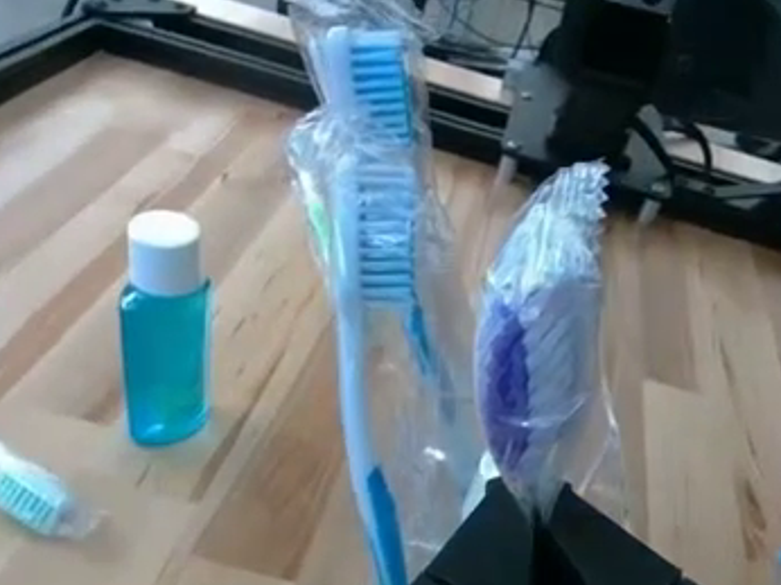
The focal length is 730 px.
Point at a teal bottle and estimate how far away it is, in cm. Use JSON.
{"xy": [165, 315], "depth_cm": 24.7}
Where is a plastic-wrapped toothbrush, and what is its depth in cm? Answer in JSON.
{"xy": [19, 486], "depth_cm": 24.4}
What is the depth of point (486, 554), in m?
0.079
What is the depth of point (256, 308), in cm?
36.1
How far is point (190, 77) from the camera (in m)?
0.533
